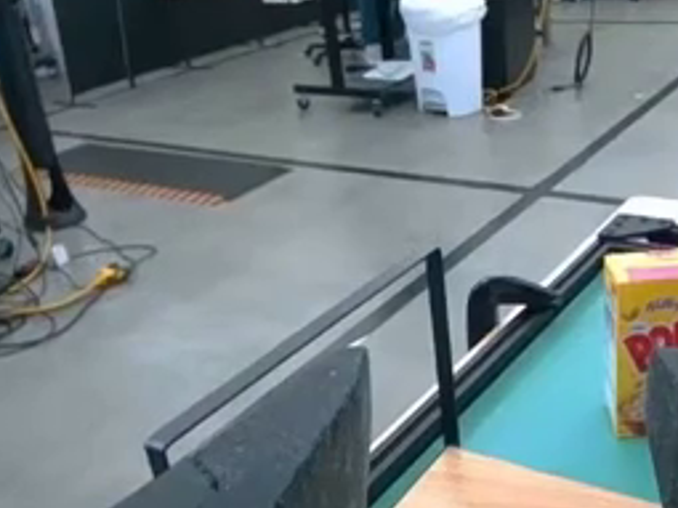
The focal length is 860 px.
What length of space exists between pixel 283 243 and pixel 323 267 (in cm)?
29.3

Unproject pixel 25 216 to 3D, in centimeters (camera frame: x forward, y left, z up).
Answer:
(356.8, 123.3, 15.0)

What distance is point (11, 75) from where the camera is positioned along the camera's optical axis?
341.6 cm

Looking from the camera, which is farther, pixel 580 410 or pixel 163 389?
pixel 163 389

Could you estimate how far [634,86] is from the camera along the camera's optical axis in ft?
14.327

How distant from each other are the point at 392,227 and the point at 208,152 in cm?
145.3

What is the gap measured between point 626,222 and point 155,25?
5.338 meters

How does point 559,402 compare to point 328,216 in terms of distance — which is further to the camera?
point 328,216

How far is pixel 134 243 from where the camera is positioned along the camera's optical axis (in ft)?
11.031

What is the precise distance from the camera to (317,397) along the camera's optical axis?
0.296 ft

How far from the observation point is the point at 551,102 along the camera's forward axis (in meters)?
4.297

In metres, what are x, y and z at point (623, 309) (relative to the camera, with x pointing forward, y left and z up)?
(0.535, -0.182, -0.036)

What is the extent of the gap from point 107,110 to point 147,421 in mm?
3438

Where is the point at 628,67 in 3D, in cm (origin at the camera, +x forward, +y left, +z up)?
(470.9, -164.4, 105.4)

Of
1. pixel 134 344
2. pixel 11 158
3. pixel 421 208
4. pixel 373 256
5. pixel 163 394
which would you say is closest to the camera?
pixel 163 394

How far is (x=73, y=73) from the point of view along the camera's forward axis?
5481mm

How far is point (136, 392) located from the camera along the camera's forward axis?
2.379 meters

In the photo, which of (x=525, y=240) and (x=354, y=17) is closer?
(x=525, y=240)

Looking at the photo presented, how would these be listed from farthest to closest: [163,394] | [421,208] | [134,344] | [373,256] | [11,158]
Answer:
[11,158] → [421,208] → [373,256] → [134,344] → [163,394]

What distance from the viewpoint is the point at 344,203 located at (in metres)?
3.414

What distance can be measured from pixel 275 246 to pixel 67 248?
833 mm

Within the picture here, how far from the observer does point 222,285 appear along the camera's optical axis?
2.911 metres

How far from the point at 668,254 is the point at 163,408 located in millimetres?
1908
